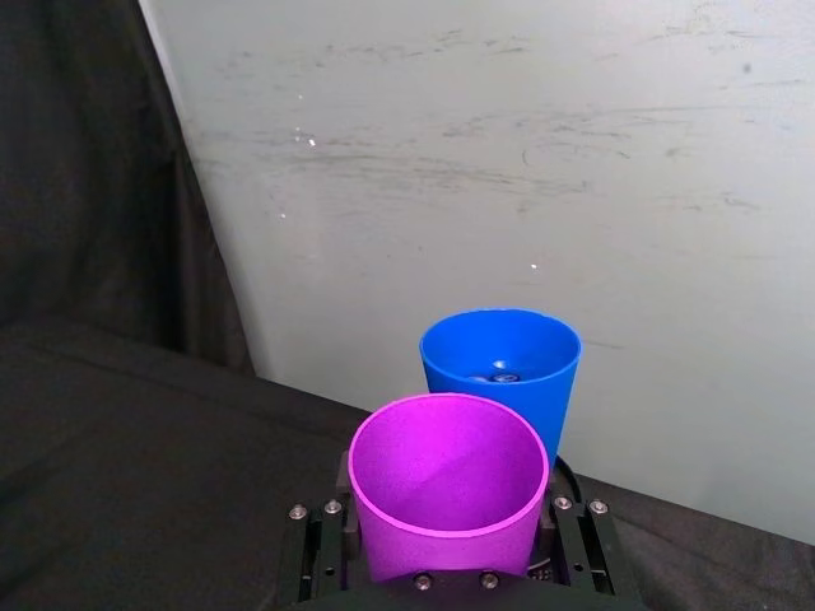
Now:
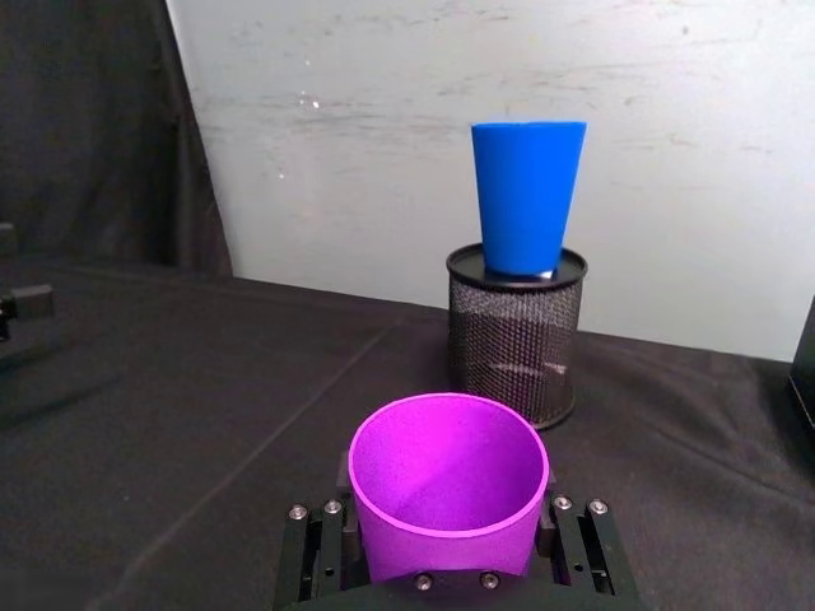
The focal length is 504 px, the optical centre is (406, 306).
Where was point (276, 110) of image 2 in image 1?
[272, 146]
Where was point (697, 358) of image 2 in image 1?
[744, 550]
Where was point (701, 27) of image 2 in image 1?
[768, 64]
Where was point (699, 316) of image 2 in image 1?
[755, 399]
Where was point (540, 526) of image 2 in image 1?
on the gripper
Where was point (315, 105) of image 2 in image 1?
[311, 142]
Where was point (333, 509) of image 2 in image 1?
on the gripper
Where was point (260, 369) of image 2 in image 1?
[211, 544]
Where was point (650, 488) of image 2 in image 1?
out of view
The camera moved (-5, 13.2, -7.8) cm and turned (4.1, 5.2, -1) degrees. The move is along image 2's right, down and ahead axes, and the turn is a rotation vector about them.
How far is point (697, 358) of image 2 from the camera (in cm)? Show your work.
In image 1: (744, 550)
Lens distortion: small
With the camera's turn undone = (744, 550) rotated by (-4.1, -5.2, 1) degrees = (688, 587)
Shift in y = 587 − 358 = 229 px
Pixels from centre = 587 − 306 = 281 px
Depth = (focal length × move down − pixels from centre × move ahead) ÷ shift = (504 × 13.2 − 281 × (-7.8)) ÷ 229 = (6652.8 − (-2191.8)) ÷ 229 = 8844.6 ÷ 229 = 38.6 cm
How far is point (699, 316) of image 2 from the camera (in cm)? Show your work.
In image 1: (755, 399)
Lens distortion: small
With the camera's turn undone = (755, 399) rotated by (-4.1, -5.2, 1) degrees = (694, 436)
Shift in y = 436 − 316 = 120 px
Pixels from centre = 436 − 306 = 130 px
Depth = (focal length × move down − pixels from centre × move ahead) ÷ shift = (504 × 13.2 − 130 × (-7.8)) ÷ 120 = (6652.8 − (-1014)) ÷ 120 = 7666.8 ÷ 120 = 63.9 cm
